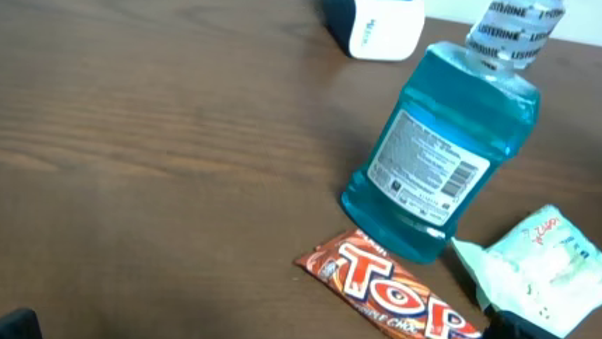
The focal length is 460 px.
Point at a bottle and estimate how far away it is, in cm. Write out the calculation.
Location: (466, 112)
Opposite edges: (414, 75), (521, 143)
Size in the image = √((521 - 414)² + (143 - 75)²) = 127 px
Physical size ≈ 6.6 cm
Depth = focal length × physical size / size in the image = 460 × 6.6 / 127 = 23.9 cm
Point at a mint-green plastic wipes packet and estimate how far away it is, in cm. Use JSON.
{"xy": [546, 278], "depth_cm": 28.8}
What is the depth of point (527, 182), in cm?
40.6
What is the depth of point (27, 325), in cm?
9.2
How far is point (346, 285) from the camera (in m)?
0.266
